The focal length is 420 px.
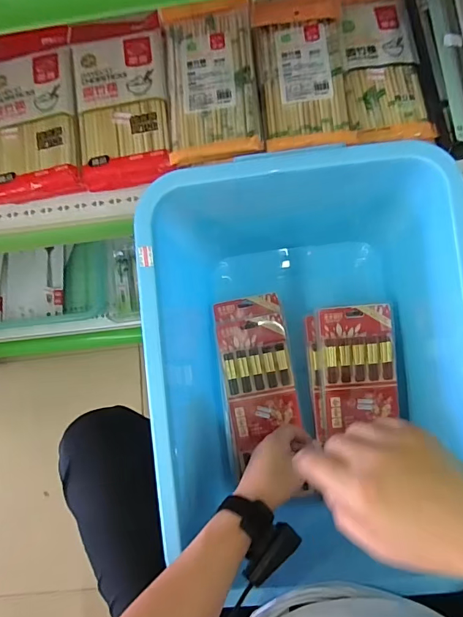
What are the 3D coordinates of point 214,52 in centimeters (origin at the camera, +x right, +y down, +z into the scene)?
(-1.9, -32.6, 58.0)

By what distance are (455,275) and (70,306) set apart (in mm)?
837

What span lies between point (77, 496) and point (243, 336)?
12.93 inches

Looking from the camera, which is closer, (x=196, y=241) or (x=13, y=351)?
(x=196, y=241)

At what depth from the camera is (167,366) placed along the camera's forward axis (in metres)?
0.496

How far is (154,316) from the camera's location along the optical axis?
1.601 feet

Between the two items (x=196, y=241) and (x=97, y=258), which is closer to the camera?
(x=196, y=241)

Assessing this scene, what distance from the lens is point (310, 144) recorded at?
1.778ft

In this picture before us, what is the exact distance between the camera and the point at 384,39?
0.576m

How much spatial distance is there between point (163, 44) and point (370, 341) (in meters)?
0.501

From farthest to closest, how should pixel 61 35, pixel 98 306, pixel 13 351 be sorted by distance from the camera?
pixel 13 351 → pixel 98 306 → pixel 61 35

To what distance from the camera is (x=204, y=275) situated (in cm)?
67.5

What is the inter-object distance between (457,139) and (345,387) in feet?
1.186

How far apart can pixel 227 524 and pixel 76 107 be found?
0.553 metres

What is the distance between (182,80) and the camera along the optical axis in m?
0.579

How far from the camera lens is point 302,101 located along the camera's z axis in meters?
0.555

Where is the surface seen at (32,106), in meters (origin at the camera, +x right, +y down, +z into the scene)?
(-0.260, -0.262, 0.607)

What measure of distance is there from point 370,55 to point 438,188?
0.222 meters

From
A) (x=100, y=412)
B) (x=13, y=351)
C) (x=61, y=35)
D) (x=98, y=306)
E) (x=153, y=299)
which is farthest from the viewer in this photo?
(x=13, y=351)

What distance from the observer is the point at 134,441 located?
1.846ft

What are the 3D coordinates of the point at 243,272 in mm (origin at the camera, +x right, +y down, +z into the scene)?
(23, -59, 728)

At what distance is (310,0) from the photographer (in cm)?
61.8

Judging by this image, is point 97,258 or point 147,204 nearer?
point 147,204
